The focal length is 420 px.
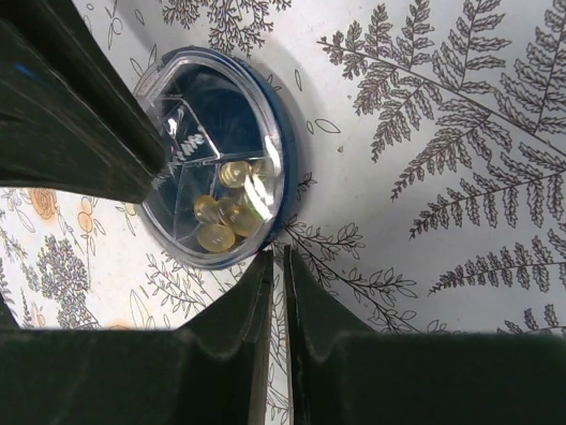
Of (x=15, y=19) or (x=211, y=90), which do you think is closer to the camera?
(x=15, y=19)

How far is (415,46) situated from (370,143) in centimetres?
2.9

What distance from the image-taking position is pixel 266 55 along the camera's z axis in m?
0.139

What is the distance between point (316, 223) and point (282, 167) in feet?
0.080

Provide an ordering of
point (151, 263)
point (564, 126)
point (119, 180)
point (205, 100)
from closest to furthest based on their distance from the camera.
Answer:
point (564, 126)
point (119, 180)
point (205, 100)
point (151, 263)

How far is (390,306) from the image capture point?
13.5cm

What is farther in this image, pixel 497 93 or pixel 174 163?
pixel 174 163

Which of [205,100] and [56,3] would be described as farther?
[205,100]

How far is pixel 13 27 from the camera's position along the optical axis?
0.304 feet

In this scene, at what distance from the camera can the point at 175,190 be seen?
15.6cm

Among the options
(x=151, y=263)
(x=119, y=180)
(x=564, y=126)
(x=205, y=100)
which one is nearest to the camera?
(x=564, y=126)

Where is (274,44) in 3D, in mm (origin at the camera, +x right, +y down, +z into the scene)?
(-3, -55, 137)

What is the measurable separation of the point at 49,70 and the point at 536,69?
116mm

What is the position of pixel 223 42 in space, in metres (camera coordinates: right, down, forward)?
(-0.021, -0.060, 0.148)

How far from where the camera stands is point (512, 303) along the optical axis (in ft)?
0.376

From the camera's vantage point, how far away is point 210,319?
0.087 meters

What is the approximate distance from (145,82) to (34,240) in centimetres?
16.8

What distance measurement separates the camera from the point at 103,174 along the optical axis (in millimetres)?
119

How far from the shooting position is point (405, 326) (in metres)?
0.134

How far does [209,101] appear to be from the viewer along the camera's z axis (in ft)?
0.471

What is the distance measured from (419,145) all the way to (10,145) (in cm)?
11.2

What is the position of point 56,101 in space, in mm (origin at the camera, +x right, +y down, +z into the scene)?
(-54, -27, 100)

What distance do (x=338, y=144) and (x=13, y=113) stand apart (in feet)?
0.292
